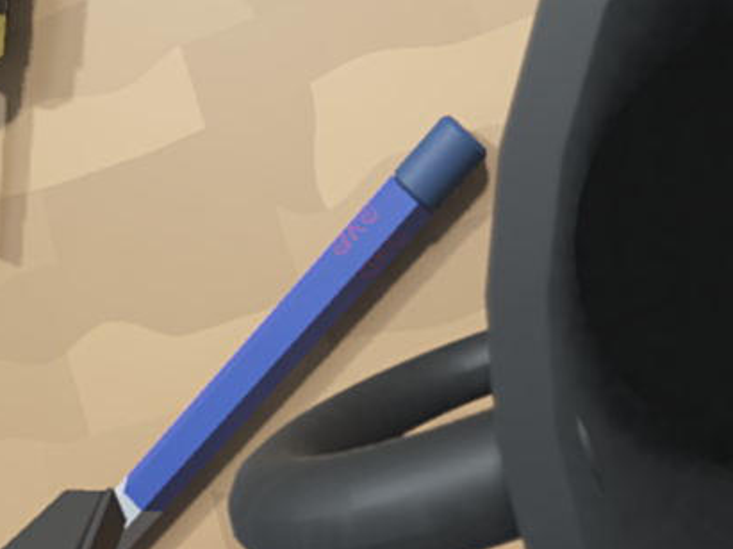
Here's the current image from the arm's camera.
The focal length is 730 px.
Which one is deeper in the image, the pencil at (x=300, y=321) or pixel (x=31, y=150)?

The more distant is pixel (x=31, y=150).

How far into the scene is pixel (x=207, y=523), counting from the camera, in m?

Roughly 0.156 m.

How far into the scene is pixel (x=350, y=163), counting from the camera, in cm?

Depth: 14.1 cm.

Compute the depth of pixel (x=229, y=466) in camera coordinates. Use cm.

15.4 cm or so.

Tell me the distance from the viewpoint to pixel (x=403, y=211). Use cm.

12.9 cm.

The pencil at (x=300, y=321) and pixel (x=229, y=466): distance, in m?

I'd say 0.040 m.

